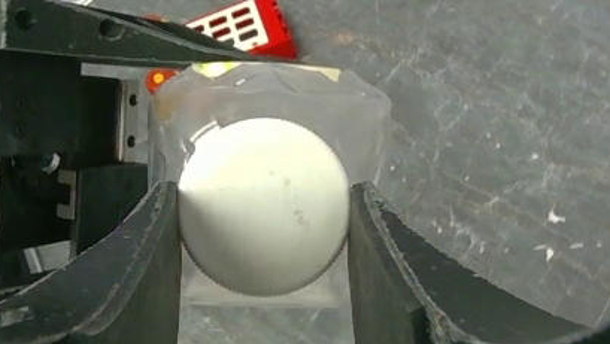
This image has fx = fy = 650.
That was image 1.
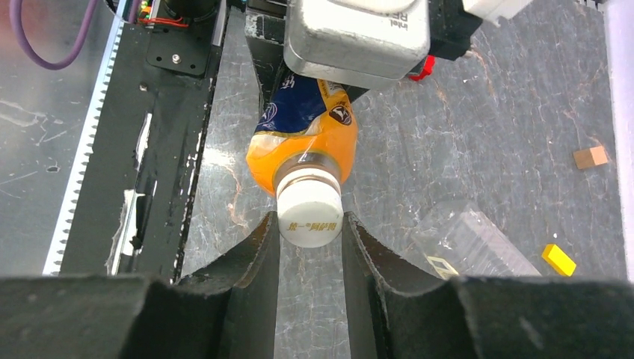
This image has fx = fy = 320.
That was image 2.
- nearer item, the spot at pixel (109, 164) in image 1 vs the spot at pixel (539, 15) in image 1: the spot at pixel (109, 164) in image 1
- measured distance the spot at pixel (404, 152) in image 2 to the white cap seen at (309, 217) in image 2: 362 mm
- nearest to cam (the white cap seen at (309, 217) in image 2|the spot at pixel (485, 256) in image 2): the white cap seen at (309, 217) in image 2
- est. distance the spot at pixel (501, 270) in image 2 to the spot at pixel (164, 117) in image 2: 447 mm
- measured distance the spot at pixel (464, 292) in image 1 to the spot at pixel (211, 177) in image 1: 64 mm
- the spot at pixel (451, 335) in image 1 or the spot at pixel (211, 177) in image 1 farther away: the spot at pixel (211, 177) in image 1
